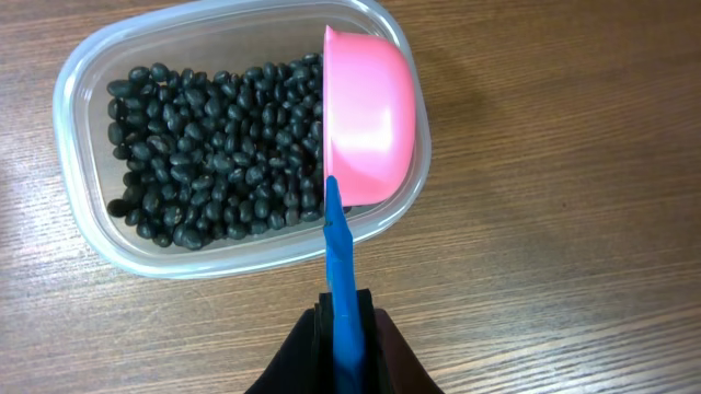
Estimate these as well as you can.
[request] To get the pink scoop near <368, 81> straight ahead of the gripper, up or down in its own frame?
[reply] Up.
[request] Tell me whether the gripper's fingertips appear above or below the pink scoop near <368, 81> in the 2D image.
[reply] Below.
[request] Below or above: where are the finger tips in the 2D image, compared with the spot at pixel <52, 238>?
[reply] Below.
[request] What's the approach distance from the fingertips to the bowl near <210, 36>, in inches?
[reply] 4.4 in.
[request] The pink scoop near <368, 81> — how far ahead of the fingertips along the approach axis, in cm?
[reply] 6.8 cm.
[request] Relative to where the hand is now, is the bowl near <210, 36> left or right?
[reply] Left.
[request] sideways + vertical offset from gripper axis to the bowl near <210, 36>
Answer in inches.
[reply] 2.6 in left; 2.8 in up.
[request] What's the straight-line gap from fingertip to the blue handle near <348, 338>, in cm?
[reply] 2.2 cm.
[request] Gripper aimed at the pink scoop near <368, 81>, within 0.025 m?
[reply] No.
